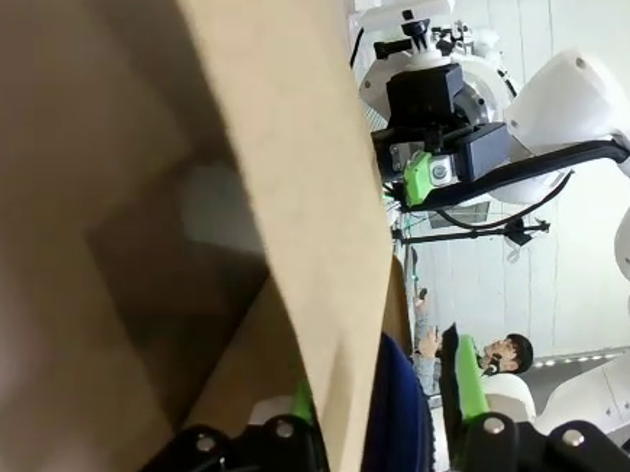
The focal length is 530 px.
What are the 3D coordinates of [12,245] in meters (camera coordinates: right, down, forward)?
(-0.093, 0.004, 0.142)

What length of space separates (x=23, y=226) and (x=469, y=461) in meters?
0.141

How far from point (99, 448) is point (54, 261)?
0.070m

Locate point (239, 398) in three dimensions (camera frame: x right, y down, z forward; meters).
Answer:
(-0.036, 0.076, 0.236)

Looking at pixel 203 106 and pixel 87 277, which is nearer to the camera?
pixel 87 277

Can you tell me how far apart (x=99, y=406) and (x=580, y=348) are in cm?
413.1

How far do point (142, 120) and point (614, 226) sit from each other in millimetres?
3584

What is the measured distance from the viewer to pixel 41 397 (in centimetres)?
14.7

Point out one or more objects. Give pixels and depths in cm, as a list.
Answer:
- pouch (400,466): 25.0 cm

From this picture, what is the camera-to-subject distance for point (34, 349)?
0.147 metres

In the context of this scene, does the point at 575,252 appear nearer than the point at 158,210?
No

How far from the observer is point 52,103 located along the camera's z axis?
0.527 ft

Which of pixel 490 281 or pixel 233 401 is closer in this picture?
pixel 233 401

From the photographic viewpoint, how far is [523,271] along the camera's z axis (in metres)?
3.422

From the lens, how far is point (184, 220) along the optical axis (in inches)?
10.00

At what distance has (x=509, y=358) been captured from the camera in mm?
2415

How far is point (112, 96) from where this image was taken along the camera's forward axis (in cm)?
19.5

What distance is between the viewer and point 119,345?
0.192m
